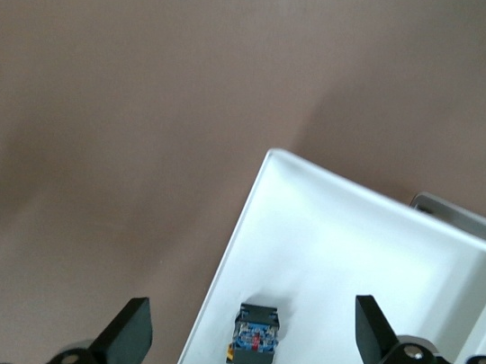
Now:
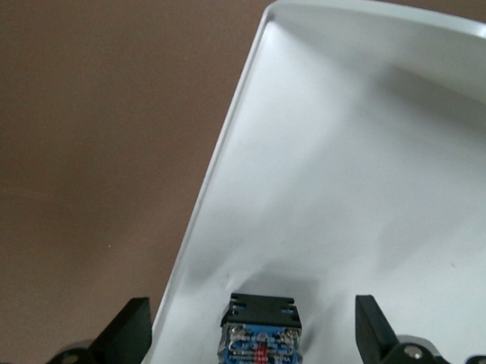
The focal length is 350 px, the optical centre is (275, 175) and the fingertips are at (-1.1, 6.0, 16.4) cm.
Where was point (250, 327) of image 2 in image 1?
[251, 324]
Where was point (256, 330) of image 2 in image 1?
[254, 326]
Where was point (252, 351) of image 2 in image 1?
[251, 337]
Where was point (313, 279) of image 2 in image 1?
[289, 298]
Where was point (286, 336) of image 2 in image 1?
[270, 330]
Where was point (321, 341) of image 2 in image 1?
[291, 333]
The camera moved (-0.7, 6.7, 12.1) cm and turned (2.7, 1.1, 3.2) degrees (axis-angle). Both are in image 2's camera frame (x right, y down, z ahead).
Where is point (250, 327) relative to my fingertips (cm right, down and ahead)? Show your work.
Match in image 1: (251, 324)
Lens distortion: small
Without the rotation = (251, 324) rotated by (-2.7, -1.1, -3.2) degrees = (253, 345)
Parallax in y = 345 - 327 = 18 px
Pixels from centre = 345 - 175 = 170 px
Depth = (focal length * move down - pixels from centre * move ahead) / parallax = (350 * 6.7 - 170 * 12.1) / 18 = (2345 - 2057) / 18 = 288 / 18 = 16.0 cm
Right of the camera = (x - centre x) * depth / focal length = (250 - 275) * 16.0 / 350 = -1.1 cm
Down from the camera = (y - centre y) * depth / focal length = (327 - 175) * 16.0 / 350 = 6.9 cm
From the fingertips = (right, down, depth) - fingertips = (-1.1, 6.9, 16.0) - (-1.1, 6.0, 16.4) = (0.0, 0.9, -0.4) cm
Between the fingers? yes
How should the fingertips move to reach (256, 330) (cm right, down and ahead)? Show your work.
Match in image 1: (254, 326)
Lens distortion: small
Without the rotation = (254, 326) rotated by (-2.7, -1.1, -3.2) degrees = (256, 347)
Parallax in y = 347 - 330 = 17 px
Pixels from centre = 347 - 175 = 172 px
Depth = (focal length * move down - pixels from centre * move ahead) / parallax = (350 * 6.7 - 172 * 12.1) / 17 = (2345 - 2081.2) / 17 = 263.8 / 17 = 15.5 cm
Right of the camera = (x - centre x) * depth / focal length = (256 - 275) * 15.5 / 350 = -0.8 cm
Down from the camera = (y - centre y) * depth / focal length = (330 - 175) * 15.5 / 350 = 6.9 cm
From the fingertips = (right, down, depth) - fingertips = (-0.8, 6.9, 15.5) - (-1.1, 6.0, 16.4) = (0.3, 0.9, -0.9) cm
Between the fingers? yes
